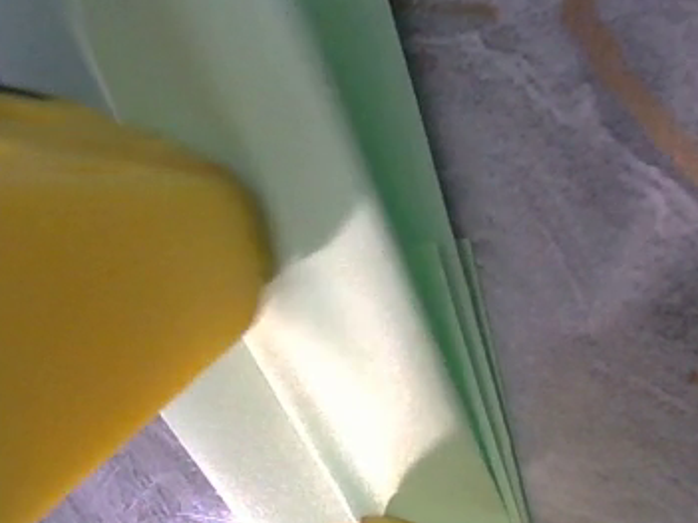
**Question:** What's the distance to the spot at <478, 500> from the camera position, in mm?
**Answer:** About 77mm

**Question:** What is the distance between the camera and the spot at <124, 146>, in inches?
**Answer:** About 3.3in

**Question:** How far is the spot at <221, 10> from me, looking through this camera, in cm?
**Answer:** About 8.1cm

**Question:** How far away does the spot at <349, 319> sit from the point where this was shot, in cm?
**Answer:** About 8.1cm

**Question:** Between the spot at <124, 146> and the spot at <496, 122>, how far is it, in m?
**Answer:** About 0.041m

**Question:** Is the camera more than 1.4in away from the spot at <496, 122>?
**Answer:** Yep

